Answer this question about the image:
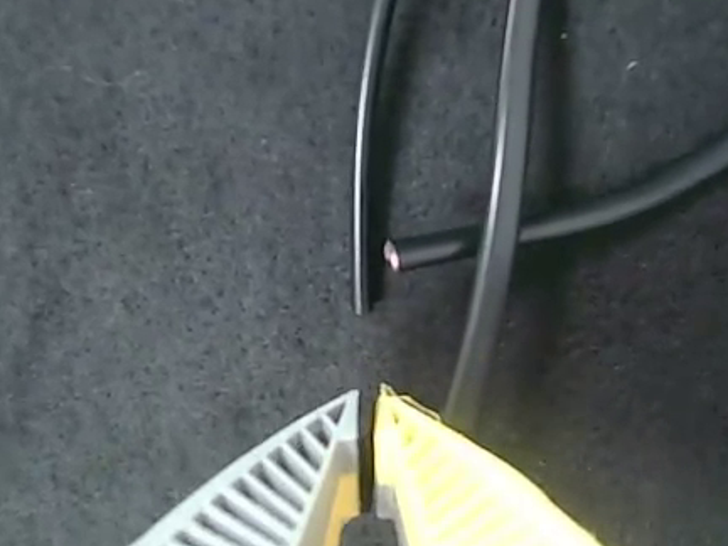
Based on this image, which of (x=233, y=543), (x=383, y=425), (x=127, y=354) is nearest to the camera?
(x=233, y=543)

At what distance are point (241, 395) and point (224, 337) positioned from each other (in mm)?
11

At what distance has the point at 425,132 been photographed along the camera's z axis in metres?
0.120

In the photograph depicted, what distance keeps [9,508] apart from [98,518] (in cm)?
1.8

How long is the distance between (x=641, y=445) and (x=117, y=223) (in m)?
0.095

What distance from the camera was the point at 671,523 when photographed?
125 millimetres

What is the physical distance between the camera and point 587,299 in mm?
120

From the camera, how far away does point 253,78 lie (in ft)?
0.407

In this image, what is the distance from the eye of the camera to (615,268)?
0.389ft

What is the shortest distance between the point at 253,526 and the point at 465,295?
0.165 feet

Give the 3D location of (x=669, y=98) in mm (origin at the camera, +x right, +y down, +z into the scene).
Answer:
(45, -26, 113)

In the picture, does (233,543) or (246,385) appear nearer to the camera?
(233,543)

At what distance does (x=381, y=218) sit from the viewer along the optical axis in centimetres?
12.4

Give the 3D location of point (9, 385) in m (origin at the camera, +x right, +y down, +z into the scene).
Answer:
(-0.064, 0.020, 0.142)

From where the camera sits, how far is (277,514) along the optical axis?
9.7 cm

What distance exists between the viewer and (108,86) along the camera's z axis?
12.9 centimetres

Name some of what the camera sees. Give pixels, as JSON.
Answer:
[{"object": "thin black cable", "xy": [361, 219]}]

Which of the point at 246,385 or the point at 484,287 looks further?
the point at 246,385
